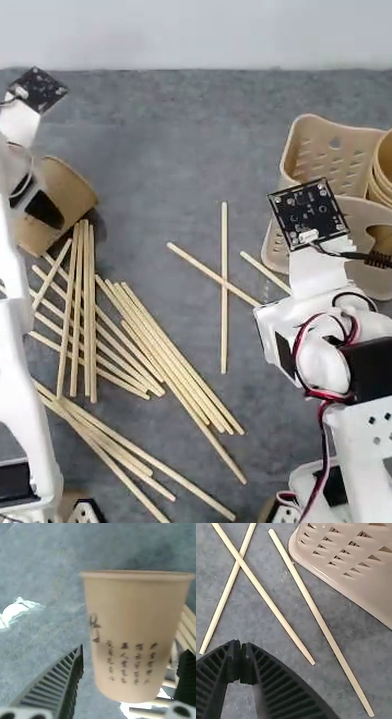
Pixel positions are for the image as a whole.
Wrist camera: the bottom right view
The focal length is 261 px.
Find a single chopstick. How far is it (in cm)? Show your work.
Pixel: (319, 621)
Edge pixels: (270, 528), (372, 716)
Size in pixels = √((372 - 270)² + (716 - 528)²) = 214 px
Actual size ≈ 19.8 cm
Depth = focal length × actual size / size in pixels = 261 × 19.8 / 214 = 24.1 cm
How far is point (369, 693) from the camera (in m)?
0.241
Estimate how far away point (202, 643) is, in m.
0.239
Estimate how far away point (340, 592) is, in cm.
24.8
